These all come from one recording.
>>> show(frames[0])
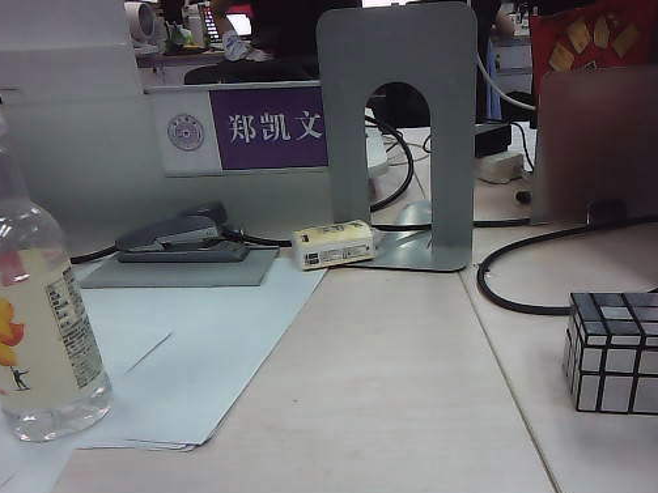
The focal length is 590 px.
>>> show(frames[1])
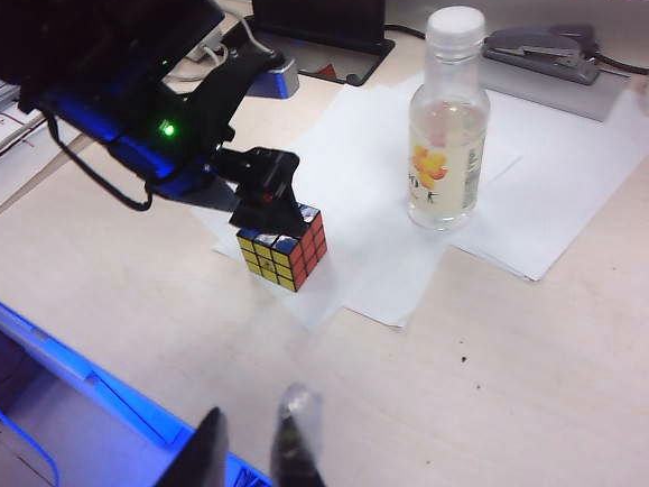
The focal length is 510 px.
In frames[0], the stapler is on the left.
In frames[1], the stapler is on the right.
